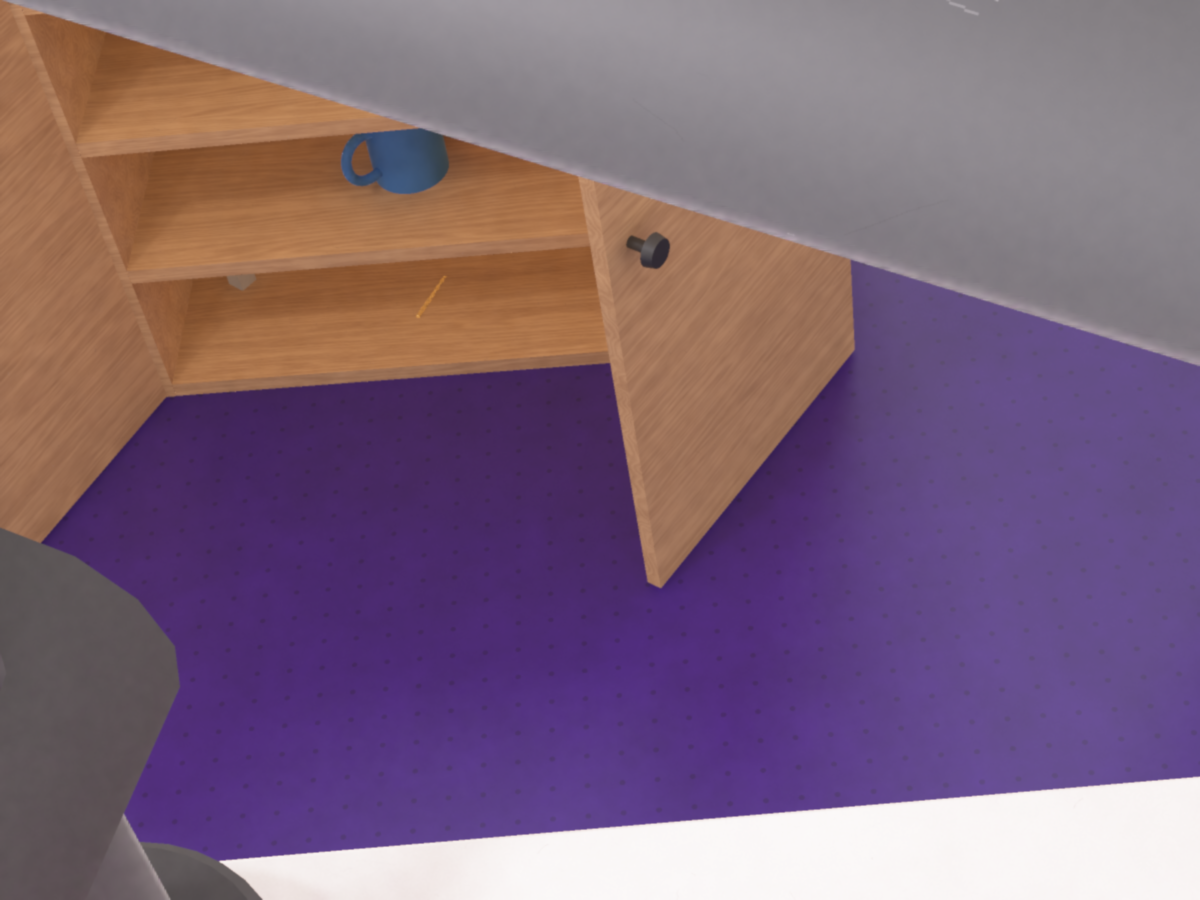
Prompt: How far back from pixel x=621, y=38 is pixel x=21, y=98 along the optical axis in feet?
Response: Approximately 5.0ft

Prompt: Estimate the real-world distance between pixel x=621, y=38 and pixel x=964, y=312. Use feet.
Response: Approximately 6.0ft

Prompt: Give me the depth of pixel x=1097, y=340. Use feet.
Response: Approximately 6.5ft

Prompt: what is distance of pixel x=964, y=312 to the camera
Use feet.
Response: Approximately 6.7ft

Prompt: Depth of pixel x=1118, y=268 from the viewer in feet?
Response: Approximately 0.8ft

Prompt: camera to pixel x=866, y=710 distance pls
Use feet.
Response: Approximately 5.7ft

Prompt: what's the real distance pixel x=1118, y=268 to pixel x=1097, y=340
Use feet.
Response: Approximately 5.9ft

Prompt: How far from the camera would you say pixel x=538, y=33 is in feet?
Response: Approximately 0.8ft

